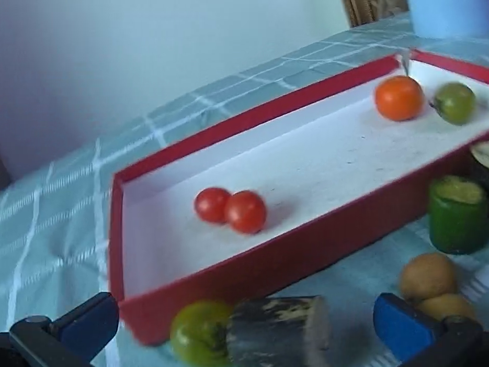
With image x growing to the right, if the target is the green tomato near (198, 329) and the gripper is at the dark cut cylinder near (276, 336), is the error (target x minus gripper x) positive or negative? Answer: negative
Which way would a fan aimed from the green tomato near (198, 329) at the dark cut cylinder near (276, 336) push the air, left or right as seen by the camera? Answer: right
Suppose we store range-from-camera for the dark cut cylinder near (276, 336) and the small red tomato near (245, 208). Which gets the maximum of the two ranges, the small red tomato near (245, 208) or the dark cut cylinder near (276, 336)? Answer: the small red tomato
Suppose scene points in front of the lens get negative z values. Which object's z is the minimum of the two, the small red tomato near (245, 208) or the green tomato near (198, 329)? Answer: the small red tomato
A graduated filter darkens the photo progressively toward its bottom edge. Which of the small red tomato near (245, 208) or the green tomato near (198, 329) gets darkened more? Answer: the green tomato
